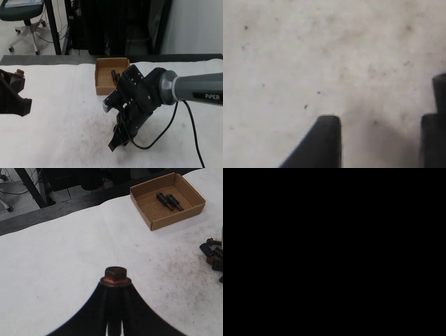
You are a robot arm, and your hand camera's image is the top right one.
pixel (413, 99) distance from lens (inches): 5.3
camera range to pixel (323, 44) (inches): 5.5
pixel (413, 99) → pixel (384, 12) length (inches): 1.2
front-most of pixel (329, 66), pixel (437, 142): pixel (437, 142)
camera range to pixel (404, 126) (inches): 5.4
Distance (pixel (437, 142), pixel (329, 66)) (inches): 2.1
